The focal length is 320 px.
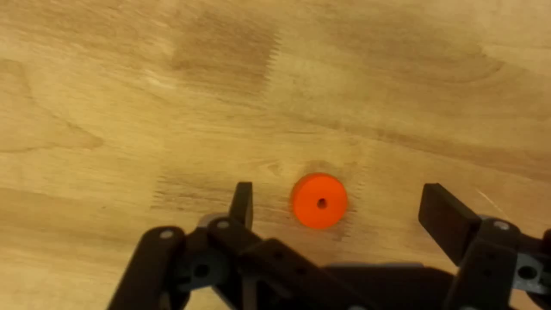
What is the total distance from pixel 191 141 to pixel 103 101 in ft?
0.175

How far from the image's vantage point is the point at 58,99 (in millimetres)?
176

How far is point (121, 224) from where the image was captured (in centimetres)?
19.3

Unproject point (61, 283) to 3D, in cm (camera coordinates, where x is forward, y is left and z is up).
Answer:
(19.2, 13.1, -7.7)

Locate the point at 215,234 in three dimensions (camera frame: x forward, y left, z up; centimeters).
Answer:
(10.9, 2.1, -2.7)

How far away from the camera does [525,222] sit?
0.832 ft

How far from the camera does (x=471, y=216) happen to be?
12.5 centimetres

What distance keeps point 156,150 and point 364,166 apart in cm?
13.6

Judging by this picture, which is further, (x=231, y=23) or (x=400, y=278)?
(x=231, y=23)

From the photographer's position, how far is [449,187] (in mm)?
234

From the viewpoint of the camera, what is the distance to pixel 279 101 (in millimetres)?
199

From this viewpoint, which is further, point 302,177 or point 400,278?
point 302,177

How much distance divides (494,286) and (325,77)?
0.496ft

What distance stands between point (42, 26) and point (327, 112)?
16.8cm

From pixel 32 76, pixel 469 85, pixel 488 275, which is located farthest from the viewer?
pixel 469 85

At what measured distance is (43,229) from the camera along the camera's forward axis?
0.608 ft

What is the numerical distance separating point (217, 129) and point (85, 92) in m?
0.075

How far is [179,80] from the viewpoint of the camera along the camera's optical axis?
0.186 metres

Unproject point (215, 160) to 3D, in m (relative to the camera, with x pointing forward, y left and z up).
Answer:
(0.198, 0.039, -0.002)

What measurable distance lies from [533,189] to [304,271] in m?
0.256

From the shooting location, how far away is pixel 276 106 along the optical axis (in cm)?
19.9

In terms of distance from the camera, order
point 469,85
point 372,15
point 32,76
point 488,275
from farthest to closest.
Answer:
point 469,85, point 372,15, point 32,76, point 488,275
